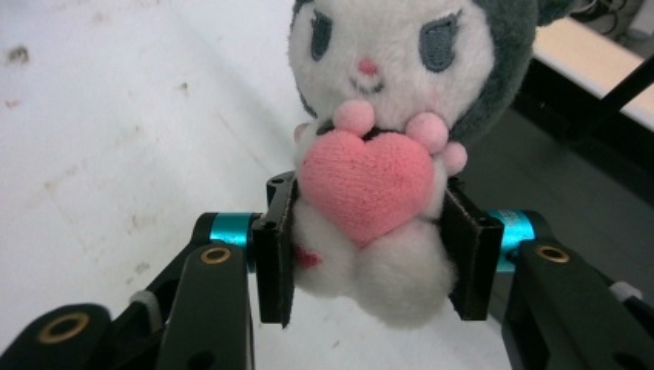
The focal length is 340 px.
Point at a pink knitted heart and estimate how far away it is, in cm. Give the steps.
Pixel: (364, 179)
Edge pixels: (322, 136), (414, 216)
Span in the image = √((414 − 322)² + (216 − 136)²) = 122 px
Real span ≈ 2.9 cm
Depth = focal length × real span ÷ span in the image = 340 × 2.9 ÷ 122 = 8.1 cm
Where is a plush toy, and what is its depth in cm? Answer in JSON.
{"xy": [409, 65], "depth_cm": 7.4}
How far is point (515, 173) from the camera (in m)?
0.232
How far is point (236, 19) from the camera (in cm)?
30.3
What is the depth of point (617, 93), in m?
0.196
